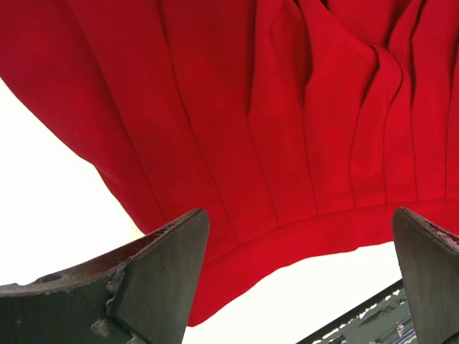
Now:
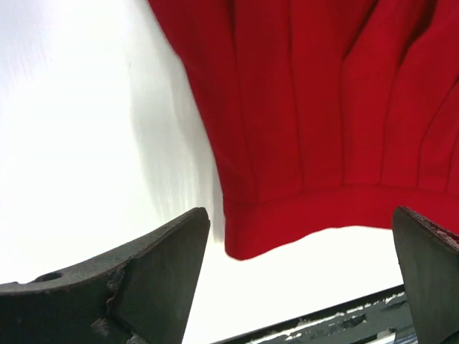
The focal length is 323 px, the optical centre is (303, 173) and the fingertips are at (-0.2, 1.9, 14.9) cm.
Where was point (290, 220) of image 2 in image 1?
[234, 275]
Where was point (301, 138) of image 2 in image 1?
[223, 199]
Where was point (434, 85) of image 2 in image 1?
[342, 113]
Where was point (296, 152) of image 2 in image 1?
[222, 213]
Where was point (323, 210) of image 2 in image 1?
[267, 255]
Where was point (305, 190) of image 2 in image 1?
[242, 244]
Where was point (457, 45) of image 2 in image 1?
[348, 76]
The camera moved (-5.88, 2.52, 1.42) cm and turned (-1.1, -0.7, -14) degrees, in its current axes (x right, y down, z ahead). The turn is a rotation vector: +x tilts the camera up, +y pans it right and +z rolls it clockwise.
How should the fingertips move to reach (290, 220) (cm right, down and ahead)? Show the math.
Same point in image 1: (234, 275)
Lens distortion: small
Corrected for the turn = (234, 275) rotated by (1.1, 0.7, 14) degrees = (217, 249)
Parallax in x = 217 - 290 = -73 px
Pixels from centre = 217 - 303 = -86 px
Depth = (focal length × move right - pixels from centre × move ahead) / parallax = (323 × (-5.88) - (-86) × 1.42) / (-73) = (-1899.24 - (-122.12)) / (-73) = -1777.12 / (-73) = 24.3 cm
Right of the camera = (x - centre x) × depth / focal length = (290 - 303) × 24.3 / 323 = -1.0 cm
Down from the camera = (y - centre y) × depth / focal length = (220 - 173) × 24.3 / 323 = 3.5 cm
Offset = (right, down, depth) - fingertips = (-1.0, 3.5, 24.3) - (-0.2, 1.9, 14.9) = (-0.8, 1.6, 9.4) cm
Between the fingers? no
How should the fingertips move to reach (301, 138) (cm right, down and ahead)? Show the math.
Same point in image 1: (223, 199)
Lens distortion: small
Corrected for the turn = (223, 199) rotated by (1.1, 0.7, 14) degrees = (224, 173)
Parallax in x = 224 - 301 = -77 px
Pixels from centre = 224 - 303 = -79 px
Depth = (focal length × move right - pixels from centre × move ahead) / parallax = (323 × (-5.88) - (-79) × 1.42) / (-77) = (-1899.24 - (-112.18)) / (-77) = -1787.06 / (-77) = 23.2 cm
Right of the camera = (x - centre x) × depth / focal length = (301 - 303) × 23.2 / 323 = -0.1 cm
Down from the camera = (y - centre y) × depth / focal length = (138 - 173) × 23.2 / 323 = -2.5 cm
Offset = (right, down, depth) - fingertips = (-0.1, -2.5, 23.2) - (-0.2, 1.9, 14.9) = (0.1, -4.4, 8.3) cm
Between the fingers? no
